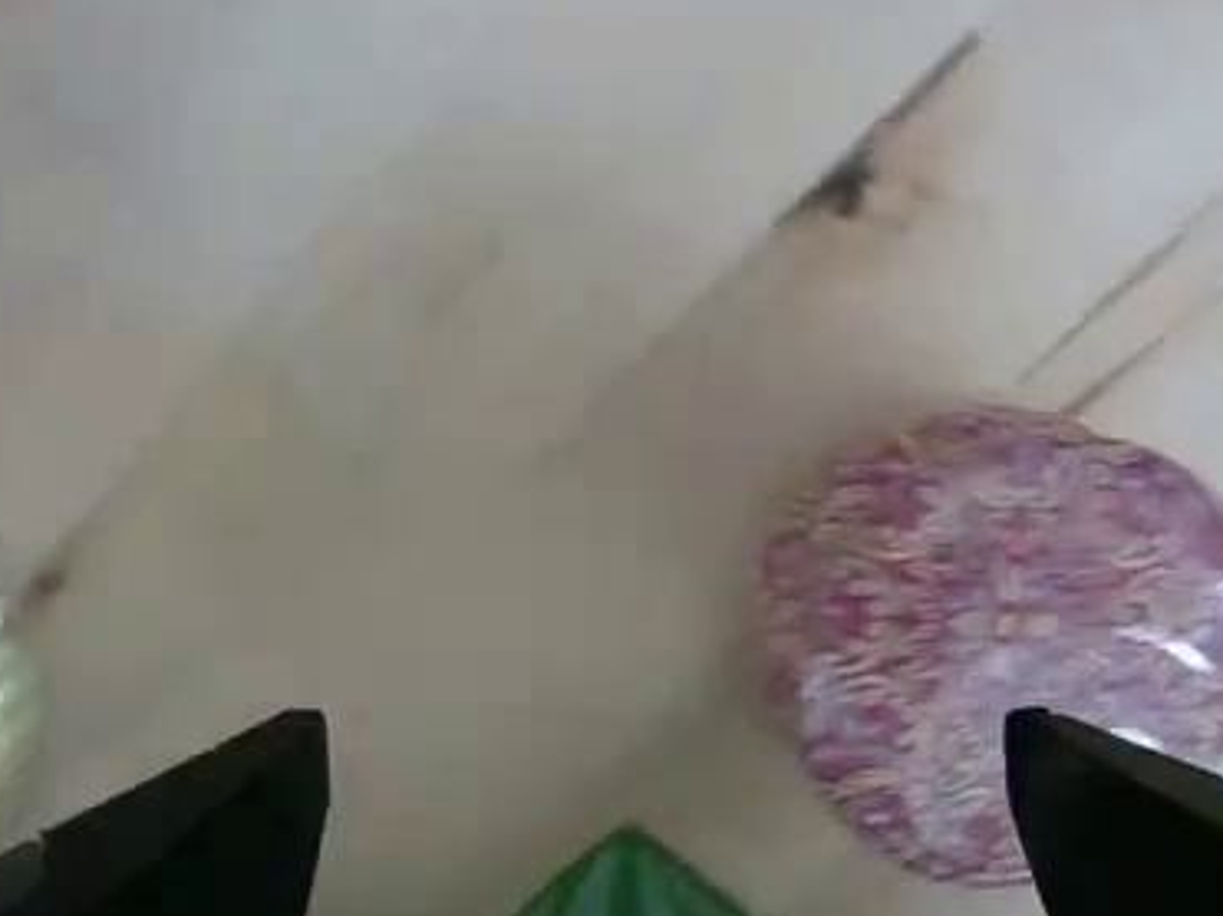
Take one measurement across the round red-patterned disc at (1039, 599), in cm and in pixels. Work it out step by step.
True size ~ 7.7 cm
Opposite edges: (805, 749), (1208, 492)
Size in pixels = sqrt((1208 - 805)**2 + (749 - 492)**2) = 478 px
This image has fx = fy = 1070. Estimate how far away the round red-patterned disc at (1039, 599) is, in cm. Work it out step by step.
Depth = focal length * true size / size in pixels = 1070 * 7.7 / 478 = 17.2 cm
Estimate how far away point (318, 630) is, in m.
0.16
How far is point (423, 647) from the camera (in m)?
0.17
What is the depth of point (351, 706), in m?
0.17
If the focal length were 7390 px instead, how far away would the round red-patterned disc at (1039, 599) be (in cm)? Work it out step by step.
Depth = focal length * true size / size in pixels = 7390 * 7.7 / 478 = 119.0 cm
